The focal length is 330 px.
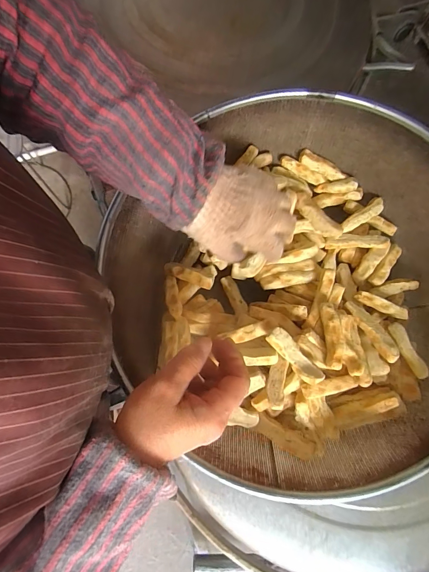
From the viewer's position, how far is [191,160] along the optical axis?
0.320 metres

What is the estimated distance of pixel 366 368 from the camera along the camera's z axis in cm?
36.9

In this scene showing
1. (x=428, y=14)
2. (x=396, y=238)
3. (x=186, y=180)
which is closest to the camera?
(x=186, y=180)

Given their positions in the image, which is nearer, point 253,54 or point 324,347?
point 324,347

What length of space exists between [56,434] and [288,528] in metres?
0.352

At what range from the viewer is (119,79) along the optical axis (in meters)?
0.273

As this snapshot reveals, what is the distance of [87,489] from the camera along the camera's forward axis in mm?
226

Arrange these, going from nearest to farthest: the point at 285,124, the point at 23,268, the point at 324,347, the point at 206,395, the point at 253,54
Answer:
1. the point at 23,268
2. the point at 206,395
3. the point at 324,347
4. the point at 285,124
5. the point at 253,54

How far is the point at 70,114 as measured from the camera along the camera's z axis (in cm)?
26.7

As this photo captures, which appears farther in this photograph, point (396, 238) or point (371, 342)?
point (396, 238)

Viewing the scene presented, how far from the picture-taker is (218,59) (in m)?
0.559

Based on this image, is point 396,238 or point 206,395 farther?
point 396,238

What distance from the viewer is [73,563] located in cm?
21.1

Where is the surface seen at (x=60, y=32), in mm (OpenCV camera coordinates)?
(-117, -192, 249)

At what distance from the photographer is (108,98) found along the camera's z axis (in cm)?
27.1

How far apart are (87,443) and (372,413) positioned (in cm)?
29.9

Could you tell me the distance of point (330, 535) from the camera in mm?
407

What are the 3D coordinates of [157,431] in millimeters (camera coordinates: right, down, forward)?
(-42, 107, 239)

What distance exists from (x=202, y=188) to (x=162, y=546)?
125.2 cm

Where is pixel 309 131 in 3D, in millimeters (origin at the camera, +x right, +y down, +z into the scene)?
(125, -204, 443)

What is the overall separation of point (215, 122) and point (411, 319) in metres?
0.367

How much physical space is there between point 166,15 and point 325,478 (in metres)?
0.721
